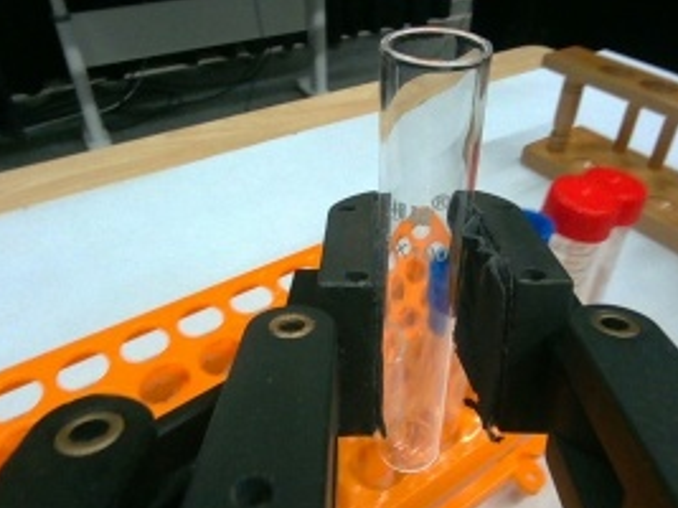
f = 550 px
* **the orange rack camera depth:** 20.4 centimetres
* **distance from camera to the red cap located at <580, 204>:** 15.6 centimetres
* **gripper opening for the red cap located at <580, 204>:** 2.0 centimetres
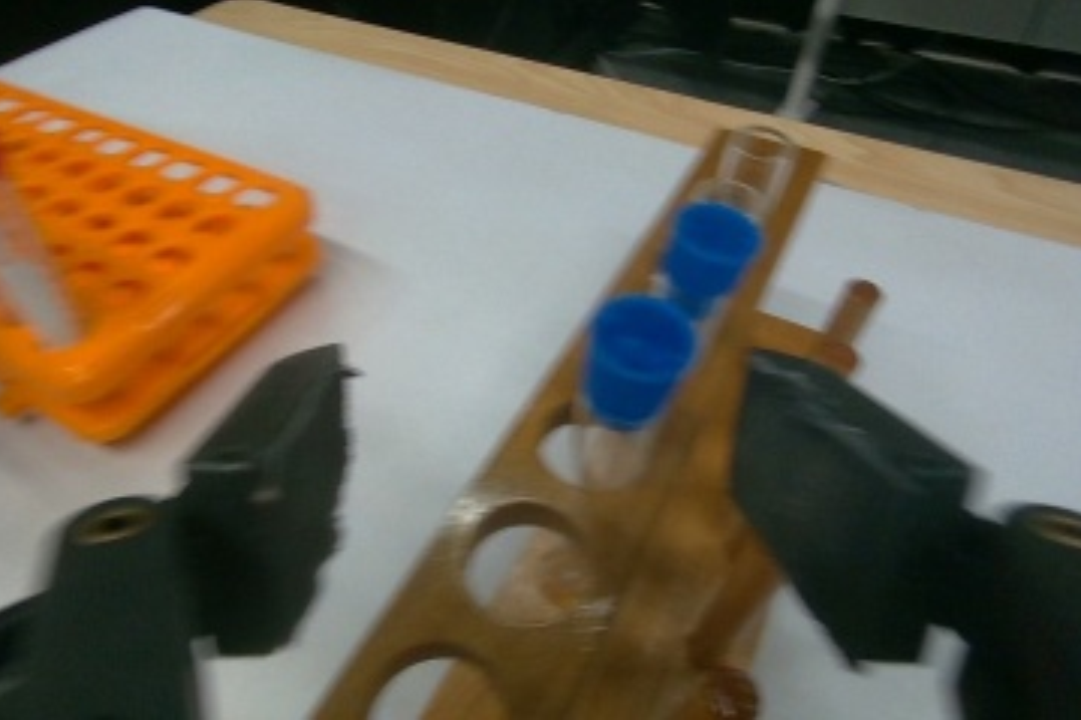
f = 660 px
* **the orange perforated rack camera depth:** 24.7 centimetres
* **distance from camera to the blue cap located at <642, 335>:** 9.8 centimetres
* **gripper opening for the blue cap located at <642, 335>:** 1.4 centimetres
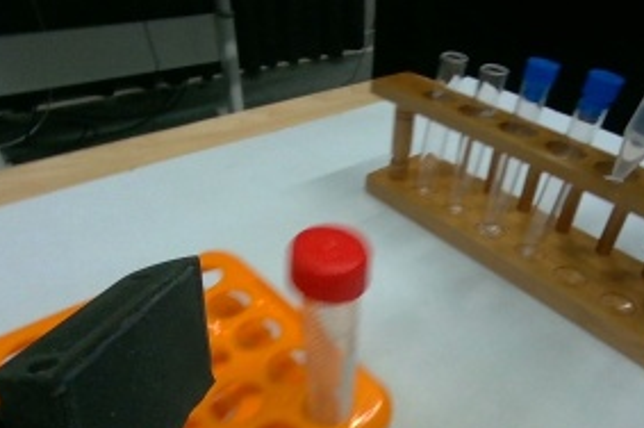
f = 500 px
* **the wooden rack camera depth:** 28.8 centimetres
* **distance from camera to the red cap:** 12.5 centimetres
